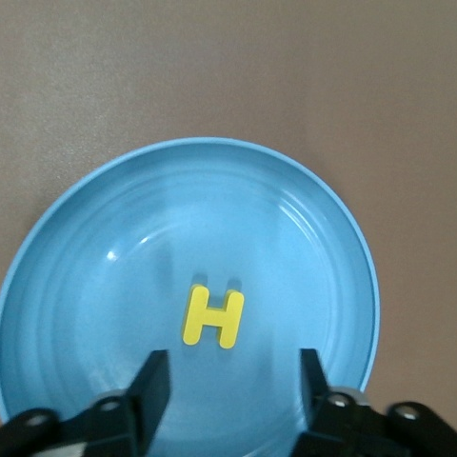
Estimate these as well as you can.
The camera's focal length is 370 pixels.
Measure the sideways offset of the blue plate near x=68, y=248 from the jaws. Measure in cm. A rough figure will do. 8cm left.
